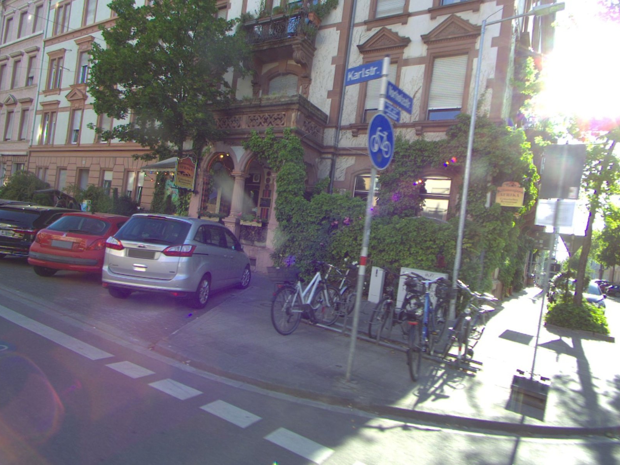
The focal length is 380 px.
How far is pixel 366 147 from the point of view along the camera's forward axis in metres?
3.74

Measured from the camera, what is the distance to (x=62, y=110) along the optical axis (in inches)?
982

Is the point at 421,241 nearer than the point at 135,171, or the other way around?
the point at 421,241

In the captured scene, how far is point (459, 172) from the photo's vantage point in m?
11.5

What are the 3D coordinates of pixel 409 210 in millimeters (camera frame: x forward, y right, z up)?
(12058, 3137, 668)

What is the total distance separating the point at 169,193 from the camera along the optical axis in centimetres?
1872

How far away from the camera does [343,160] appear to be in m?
13.8

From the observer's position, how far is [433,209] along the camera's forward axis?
17.0 metres

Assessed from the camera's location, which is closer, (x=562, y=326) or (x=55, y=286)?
(x=55, y=286)

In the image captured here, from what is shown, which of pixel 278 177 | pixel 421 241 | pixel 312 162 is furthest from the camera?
pixel 312 162

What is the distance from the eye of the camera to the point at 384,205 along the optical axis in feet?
40.8

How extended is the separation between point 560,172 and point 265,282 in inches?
323

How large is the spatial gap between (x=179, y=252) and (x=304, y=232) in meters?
5.32

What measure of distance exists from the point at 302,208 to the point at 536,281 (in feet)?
130

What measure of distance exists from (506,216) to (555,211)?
6987mm

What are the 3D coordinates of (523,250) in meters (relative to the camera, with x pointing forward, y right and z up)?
(22.47, 12.71, -1.01)

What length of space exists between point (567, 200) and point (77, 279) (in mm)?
9447

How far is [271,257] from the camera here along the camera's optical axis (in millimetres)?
12349

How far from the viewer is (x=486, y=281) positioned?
35.1ft

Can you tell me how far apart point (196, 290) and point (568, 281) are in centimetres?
1138

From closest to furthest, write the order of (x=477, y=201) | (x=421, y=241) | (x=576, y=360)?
1. (x=576, y=360)
2. (x=421, y=241)
3. (x=477, y=201)

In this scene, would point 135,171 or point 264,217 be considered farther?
point 135,171

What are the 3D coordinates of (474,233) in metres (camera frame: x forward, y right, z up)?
(9.02, 3.93, -0.02)
